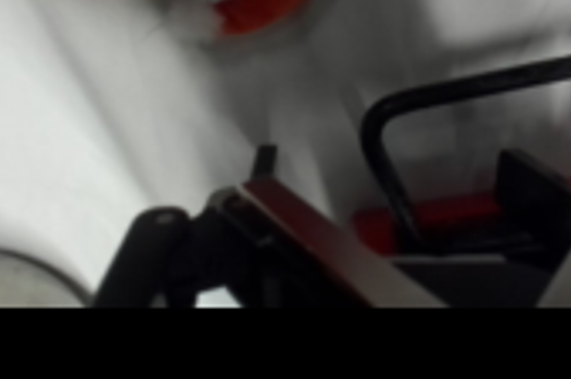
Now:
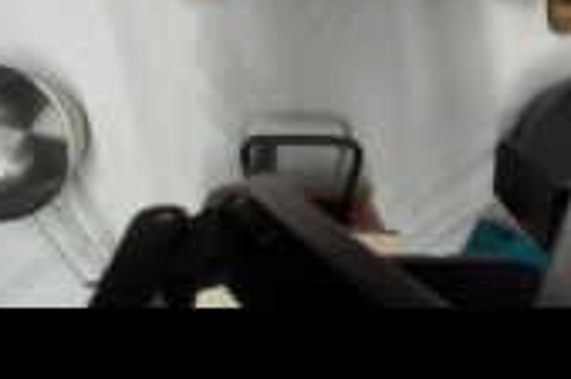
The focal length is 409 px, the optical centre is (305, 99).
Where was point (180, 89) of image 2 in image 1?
hidden
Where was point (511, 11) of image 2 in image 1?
out of view
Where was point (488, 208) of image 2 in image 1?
out of view
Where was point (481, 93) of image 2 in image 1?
out of view
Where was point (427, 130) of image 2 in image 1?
out of view
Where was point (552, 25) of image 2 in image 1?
out of view
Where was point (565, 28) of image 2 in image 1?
out of view
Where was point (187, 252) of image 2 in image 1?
on the gripper
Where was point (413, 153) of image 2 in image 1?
out of view
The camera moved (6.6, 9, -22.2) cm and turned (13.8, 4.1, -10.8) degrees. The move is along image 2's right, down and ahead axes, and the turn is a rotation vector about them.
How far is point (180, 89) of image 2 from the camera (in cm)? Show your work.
Same point in image 1: hidden, so can't triangulate
Depth by eye ≈ 39.3 cm
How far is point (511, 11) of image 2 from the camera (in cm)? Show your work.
Same point in image 1: out of view, so can't triangulate
Depth by eye ≈ 39.4 cm
